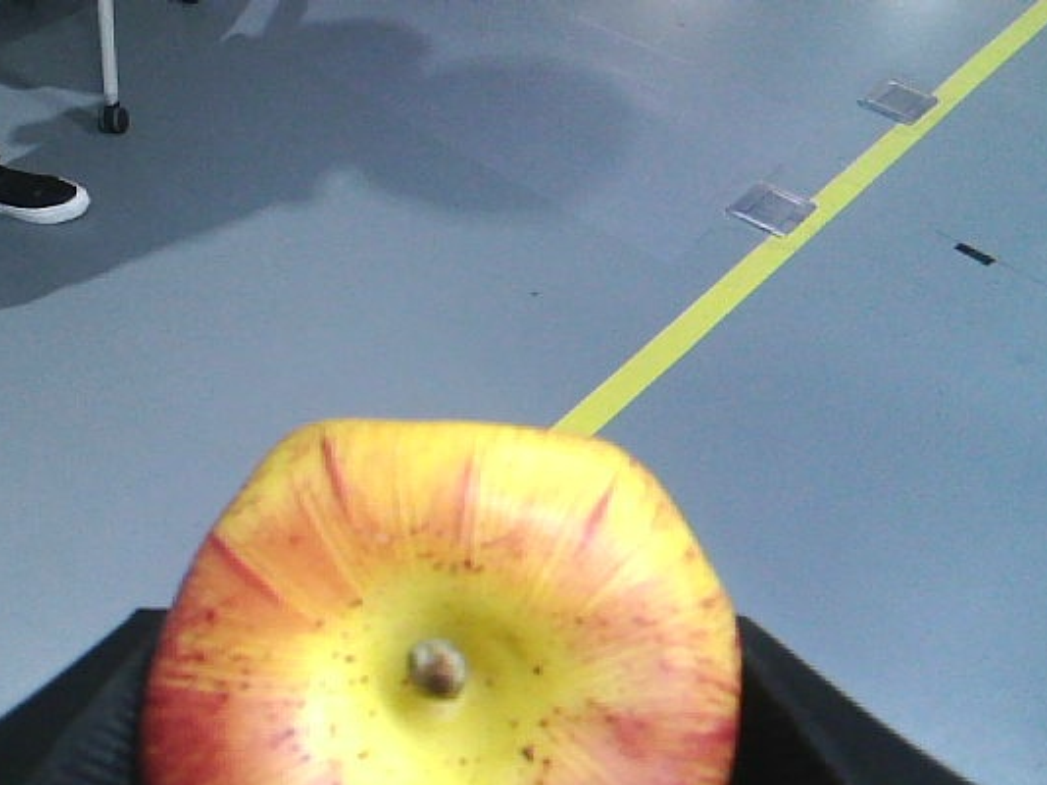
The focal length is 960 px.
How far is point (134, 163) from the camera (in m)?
1.932
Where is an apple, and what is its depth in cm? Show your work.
Position in the image: (442, 697)
Edges: (149, 680), (738, 680)
Apparent size = 738 − 149 = 589 px
True size ≈ 6.3 cm
Distance from the camera = focal length × true size ÷ apparent size = 960 × 6.3 ÷ 589 = 10.3 cm
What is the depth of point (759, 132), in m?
1.931
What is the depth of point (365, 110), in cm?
202.7
